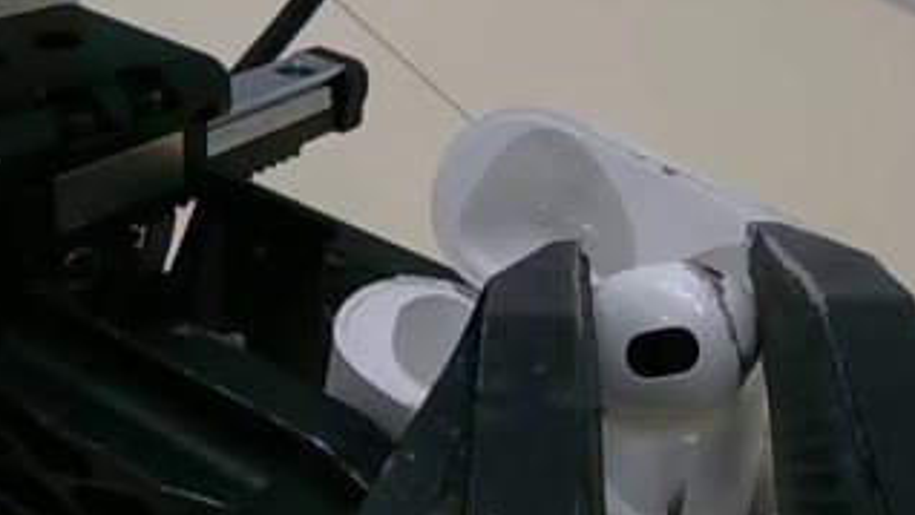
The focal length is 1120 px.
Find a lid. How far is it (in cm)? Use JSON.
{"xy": [527, 176], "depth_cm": 12.1}
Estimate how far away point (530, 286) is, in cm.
8.4
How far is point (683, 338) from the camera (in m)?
0.094
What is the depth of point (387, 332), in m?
0.114
